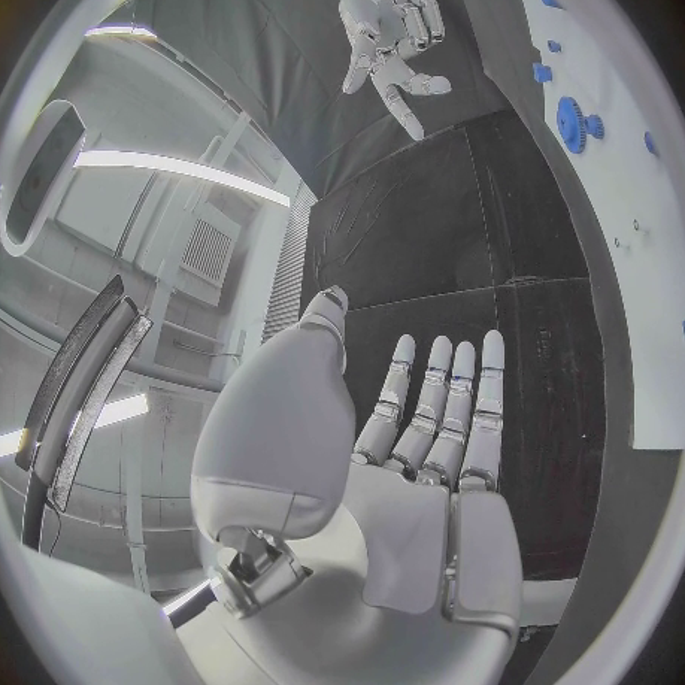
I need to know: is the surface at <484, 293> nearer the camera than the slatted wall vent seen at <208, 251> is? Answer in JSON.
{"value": true}

